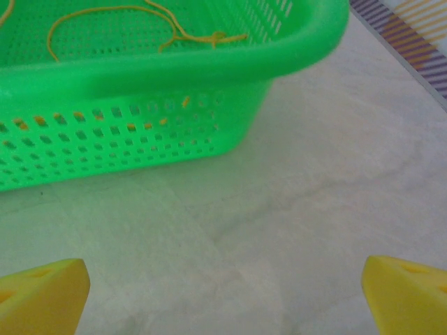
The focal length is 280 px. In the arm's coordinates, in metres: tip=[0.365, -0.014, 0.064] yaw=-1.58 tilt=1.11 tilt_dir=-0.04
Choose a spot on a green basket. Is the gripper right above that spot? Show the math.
Green basket: pixel (175, 70)
Going straight down, the gripper lands at: (218, 305)
Offset right in the picture ~ -0.017 m
Offset up in the picture ~ 0.048 m
Picture right, in the arm's axes = (cos(yaw), sin(yaw)) = (cos(-1.58), sin(-1.58)) = (-0.009, -1.000)
Picture up, in the arm's axes = (-sin(yaw), cos(yaw)) = (1.000, -0.009)
Move = offset right * picture right + offset up * picture up = -0.017 * (-0.009, -1.000) + 0.048 * (1.000, -0.009) = (0.048, 0.017) m
New position = tip + move = (0.365, -0.014) + (0.048, 0.017) = (0.413, 0.003) m
Length of the move = sqrt(0.048**2 + 0.017**2) = 0.051 m
Lined up (within 0.02 m)? 0.051 >= 0.02, so no
